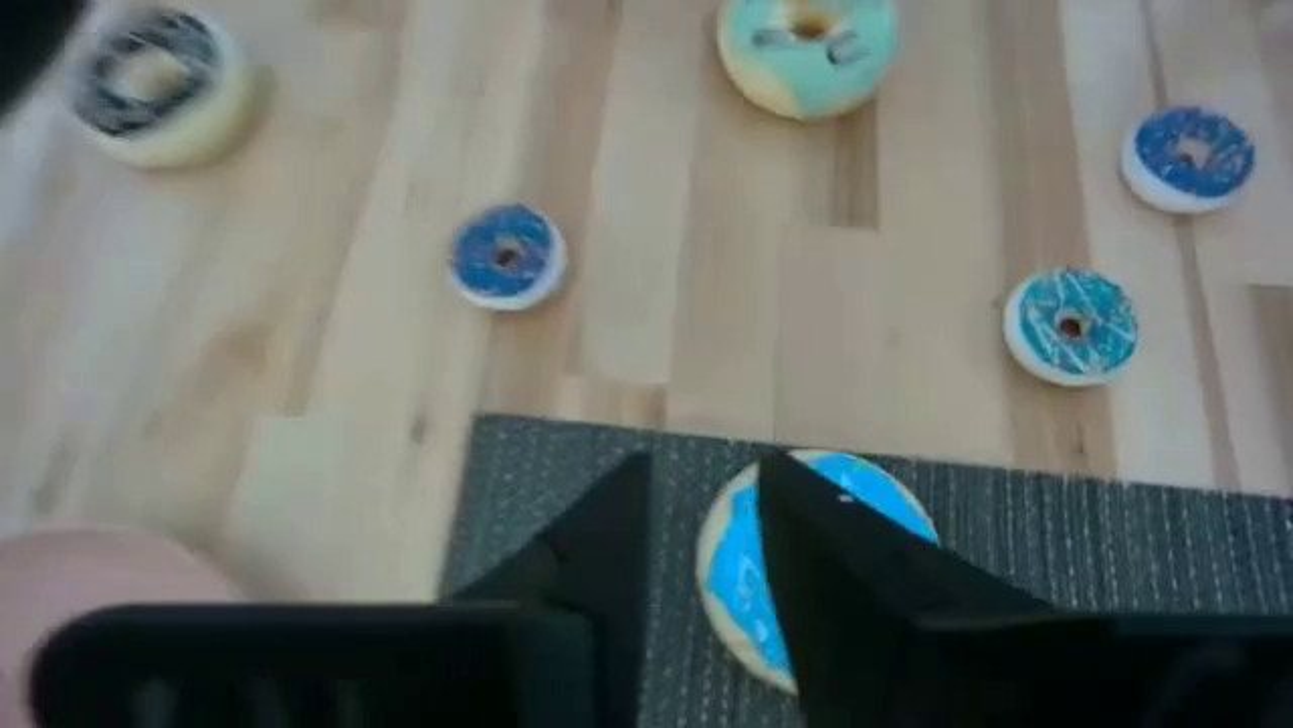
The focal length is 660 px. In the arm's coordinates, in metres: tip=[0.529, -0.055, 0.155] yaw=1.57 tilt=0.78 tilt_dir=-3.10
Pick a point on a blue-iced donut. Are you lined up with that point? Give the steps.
Blue-iced donut: pixel (1071, 314)
Going straight down, the gripper lands at: (697, 582)
Error right in the image ≈ 0.150 m
Error up in the image ≈ 0.099 m
Image right, in the arm's axes = (cos(yaw), sin(yaw)) = (cos(1.57), sin(1.57)) = (0.001, 1.000)
Image up, in the arm's axes = (-sin(yaw), cos(yaw)) = (-1.000, 0.001)
Move = error right · image right + error up · image up = 0.150 · (0.001, 1.000) + 0.099 · (-1.000, 0.001) = (-0.099, 0.150) m
Goal = tip + move = (0.529, -0.055) + (-0.099, 0.150) = (0.430, 0.095) m
Distance to move = √((-0.099)² + 0.150²) = 0.180 m
Lined up (within 0.02 m)? 0.180 ≥ 0.02, so no
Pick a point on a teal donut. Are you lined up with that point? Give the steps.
Teal donut: pixel (805, 51)
Going straight down, the gripper lands at: (697, 582)
Error right in the image ≈ 0.054 m
Error up in the image ≈ 0.223 m
Image right, in the arm's axes = (cos(yaw), sin(yaw)) = (cos(1.57), sin(1.57)) = (0.001, 1.000)
Image up, in the arm's axes = (-sin(yaw), cos(yaw)) = (-1.000, 0.001)
Move = error right · image right + error up · image up = 0.054 · (0.001, 1.000) + 0.223 · (-1.000, 0.001) = (-0.223, 0.054) m
Goal = tip + move = (0.529, -0.055) + (-0.223, 0.054) = (0.306, -0.001) m
Distance to move = √((-0.223)² + 0.054²) = 0.229 m
Lined up (within 0.02 m)? 0.229 ≥ 0.02, so no
